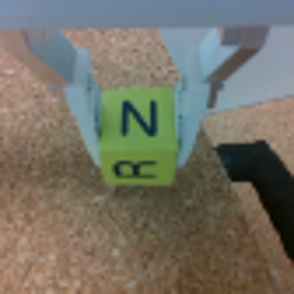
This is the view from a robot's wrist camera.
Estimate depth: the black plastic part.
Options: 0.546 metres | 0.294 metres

0.294 metres

